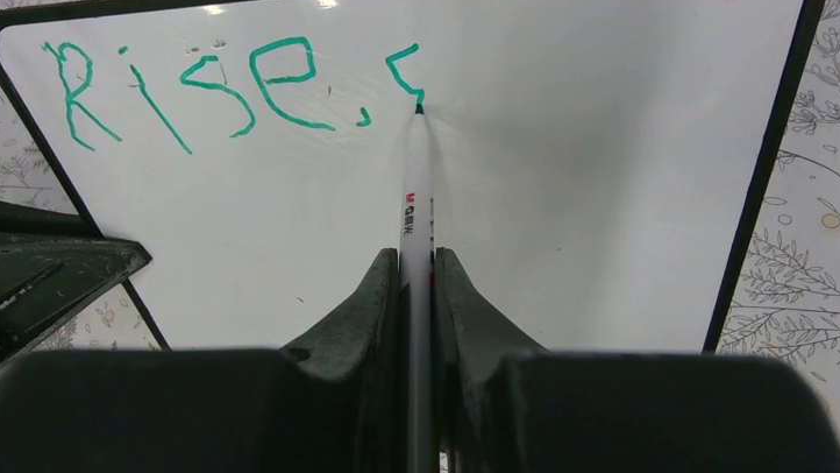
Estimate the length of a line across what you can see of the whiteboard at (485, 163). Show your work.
True size: about 29.8 cm
Endpoints: (74, 201), (777, 137)
Size in the image = sqrt((777 - 74)^2 + (201 - 137)^2) = 706 px
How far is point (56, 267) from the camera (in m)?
0.234
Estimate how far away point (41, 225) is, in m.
0.244
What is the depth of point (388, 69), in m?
0.179
